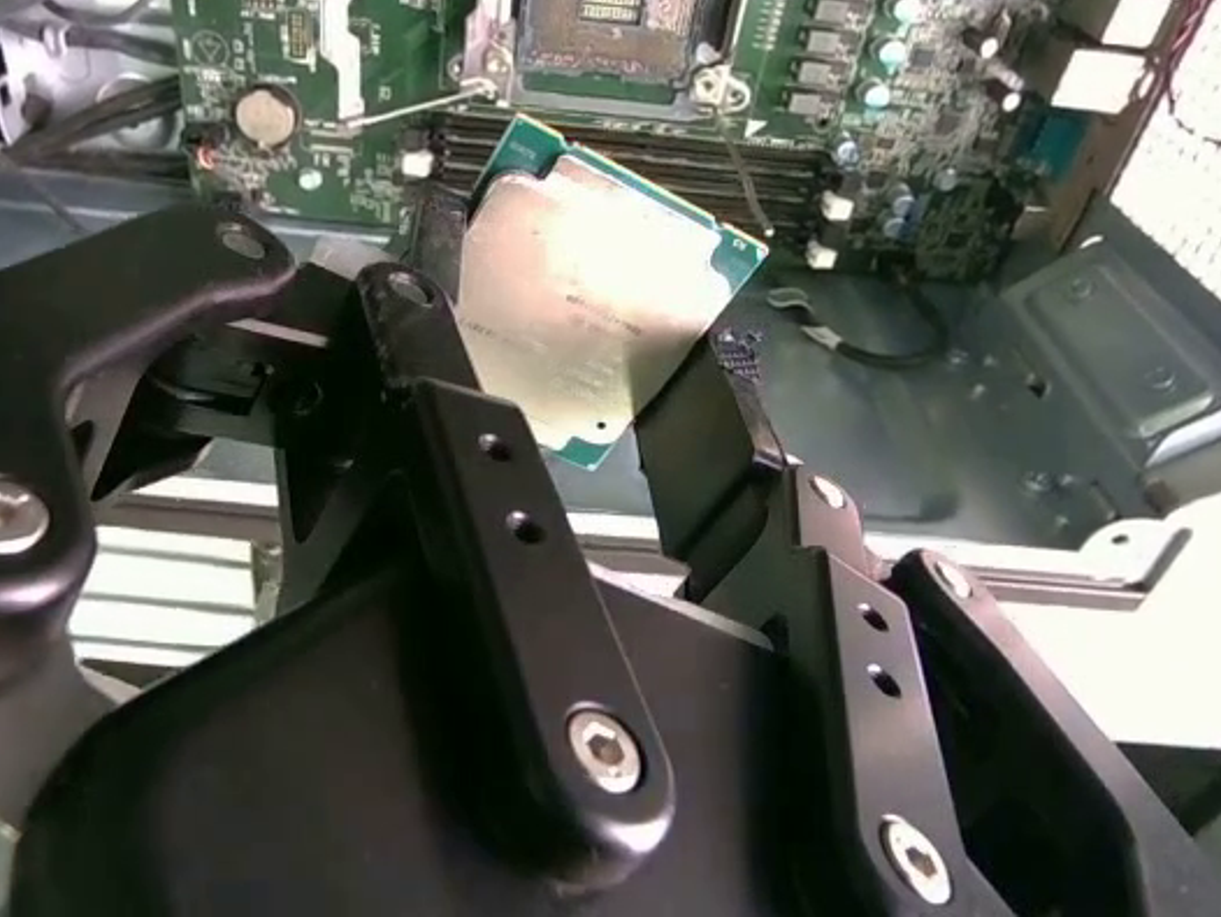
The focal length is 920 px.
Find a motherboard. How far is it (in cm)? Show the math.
Location: (848, 22)
Edges: (179, 41), (1166, 41)
Size in pixels = 1166 − 179 = 987 px
Physical size ≈ 30.8 cm
Distance from the camera = focal length × physical size ÷ size in pixels = 920 × 30.8 ÷ 987 = 28.7 cm
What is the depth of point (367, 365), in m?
0.102
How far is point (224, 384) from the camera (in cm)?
10.6
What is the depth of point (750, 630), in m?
0.096
